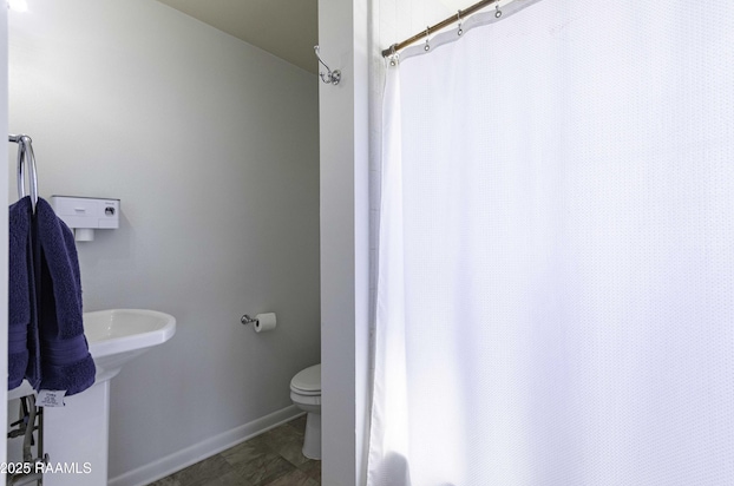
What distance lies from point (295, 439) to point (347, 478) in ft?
3.24

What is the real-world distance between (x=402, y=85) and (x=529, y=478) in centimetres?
134

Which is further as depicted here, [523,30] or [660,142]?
[523,30]

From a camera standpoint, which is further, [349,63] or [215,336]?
[215,336]

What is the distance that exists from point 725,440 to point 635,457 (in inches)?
6.9

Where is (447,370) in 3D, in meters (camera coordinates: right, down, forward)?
(0.27, 0.43, 1.13)

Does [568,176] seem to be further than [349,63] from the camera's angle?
No

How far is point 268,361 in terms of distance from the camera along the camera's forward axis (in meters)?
2.25

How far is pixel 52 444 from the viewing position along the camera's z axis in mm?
1111

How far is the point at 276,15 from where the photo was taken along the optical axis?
6.12 ft

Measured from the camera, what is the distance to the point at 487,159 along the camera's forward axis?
1034 millimetres

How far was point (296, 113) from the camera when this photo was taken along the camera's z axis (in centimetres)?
242

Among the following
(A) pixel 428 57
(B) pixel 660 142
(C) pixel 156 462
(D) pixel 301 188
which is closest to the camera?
(B) pixel 660 142

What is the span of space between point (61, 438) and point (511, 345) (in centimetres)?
151

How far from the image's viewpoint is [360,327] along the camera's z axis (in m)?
1.28

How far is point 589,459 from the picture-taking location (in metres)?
0.85

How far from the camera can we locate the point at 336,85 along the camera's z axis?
1.29 metres

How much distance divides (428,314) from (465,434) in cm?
39

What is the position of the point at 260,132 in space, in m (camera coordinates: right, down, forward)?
(-0.71, -0.74, 2.21)

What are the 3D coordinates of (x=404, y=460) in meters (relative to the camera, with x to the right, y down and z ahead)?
(0.14, 0.83, 1.27)

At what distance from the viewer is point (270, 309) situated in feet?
7.43

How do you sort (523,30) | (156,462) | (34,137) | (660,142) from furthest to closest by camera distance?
(156,462) → (34,137) → (523,30) → (660,142)

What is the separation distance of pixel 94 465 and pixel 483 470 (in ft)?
4.38
